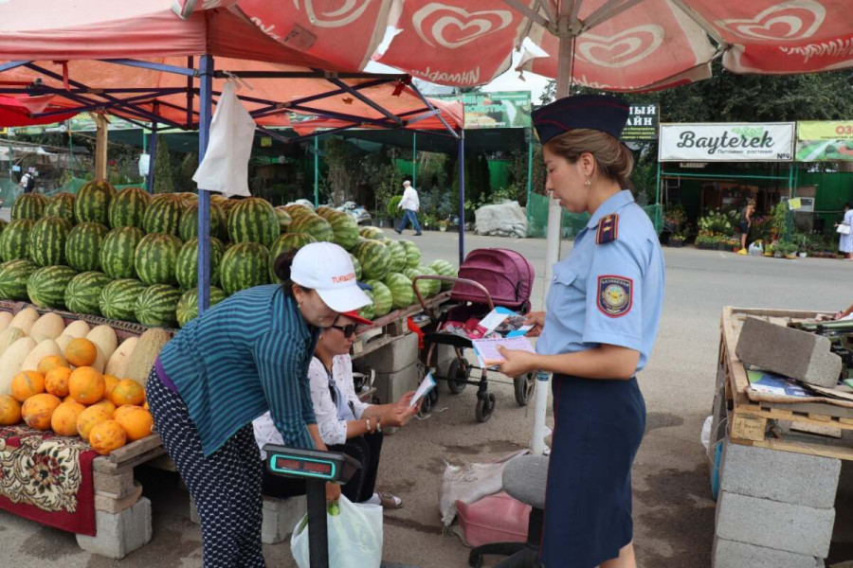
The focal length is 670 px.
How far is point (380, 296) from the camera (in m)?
5.23
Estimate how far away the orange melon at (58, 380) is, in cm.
383.2
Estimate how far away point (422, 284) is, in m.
6.01
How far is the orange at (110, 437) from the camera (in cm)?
338.7
